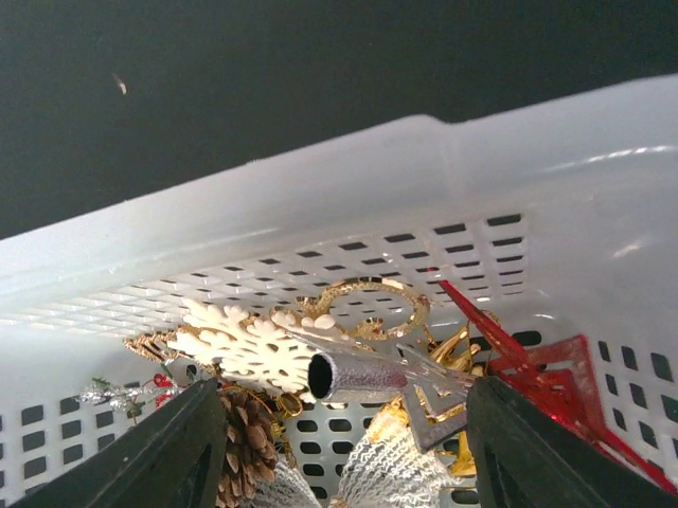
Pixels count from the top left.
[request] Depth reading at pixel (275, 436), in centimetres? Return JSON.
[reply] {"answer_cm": 17.9}
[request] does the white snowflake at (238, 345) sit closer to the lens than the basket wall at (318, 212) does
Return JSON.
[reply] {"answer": false}
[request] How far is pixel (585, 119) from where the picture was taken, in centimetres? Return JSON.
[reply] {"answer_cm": 6.0}
